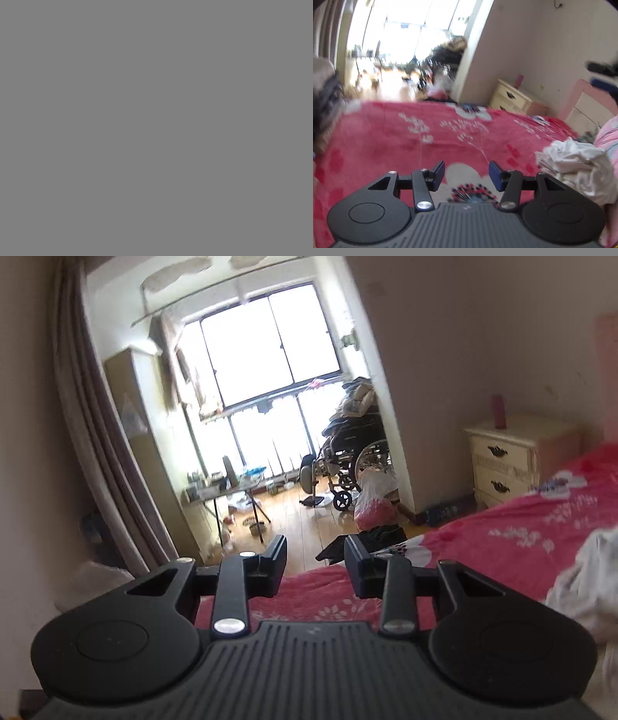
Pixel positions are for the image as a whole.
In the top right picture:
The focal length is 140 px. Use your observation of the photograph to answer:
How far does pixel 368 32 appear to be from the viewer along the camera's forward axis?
5.264 ft

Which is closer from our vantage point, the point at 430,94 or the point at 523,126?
the point at 523,126

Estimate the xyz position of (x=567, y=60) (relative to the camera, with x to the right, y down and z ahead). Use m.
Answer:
(1.126, -0.796, 1.181)

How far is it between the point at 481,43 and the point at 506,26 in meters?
0.43

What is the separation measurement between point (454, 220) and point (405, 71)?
249.4cm

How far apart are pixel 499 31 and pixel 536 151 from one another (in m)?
1.54

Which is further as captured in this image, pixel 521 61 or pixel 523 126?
pixel 521 61

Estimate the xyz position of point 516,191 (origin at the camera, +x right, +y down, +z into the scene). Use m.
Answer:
(0.026, 0.034, 0.070)

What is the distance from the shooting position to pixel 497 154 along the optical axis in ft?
1.67

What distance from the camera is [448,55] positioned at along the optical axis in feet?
6.16

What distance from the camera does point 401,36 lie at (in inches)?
86.50

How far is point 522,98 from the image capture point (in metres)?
1.33

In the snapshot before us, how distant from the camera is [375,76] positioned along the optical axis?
6.624ft

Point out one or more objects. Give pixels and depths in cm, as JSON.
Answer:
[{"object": "crumpled white cloth garment", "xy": [574, 166], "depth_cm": 39.8}]

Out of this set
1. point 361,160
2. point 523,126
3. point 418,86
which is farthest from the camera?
point 418,86

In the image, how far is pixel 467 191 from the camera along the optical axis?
0.34 m

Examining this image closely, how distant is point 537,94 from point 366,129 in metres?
1.76

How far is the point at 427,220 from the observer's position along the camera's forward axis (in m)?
0.05
